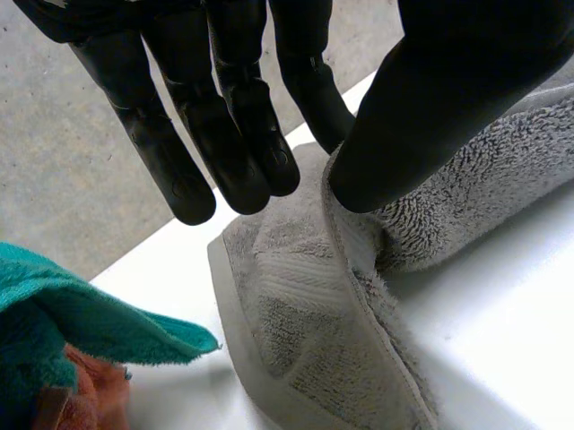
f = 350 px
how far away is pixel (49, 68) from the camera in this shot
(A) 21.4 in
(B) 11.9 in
(A) 21.4 in

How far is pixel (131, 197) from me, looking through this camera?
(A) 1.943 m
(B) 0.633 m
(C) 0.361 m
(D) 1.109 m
(B) 0.633 m

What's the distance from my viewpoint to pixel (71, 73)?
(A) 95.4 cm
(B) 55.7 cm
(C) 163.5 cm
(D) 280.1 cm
(B) 55.7 cm

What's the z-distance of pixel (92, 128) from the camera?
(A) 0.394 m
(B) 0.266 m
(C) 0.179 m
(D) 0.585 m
(D) 0.585 m

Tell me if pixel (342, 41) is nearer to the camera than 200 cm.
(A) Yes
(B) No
(A) Yes

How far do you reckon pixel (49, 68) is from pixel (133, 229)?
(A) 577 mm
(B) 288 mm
(B) 288 mm

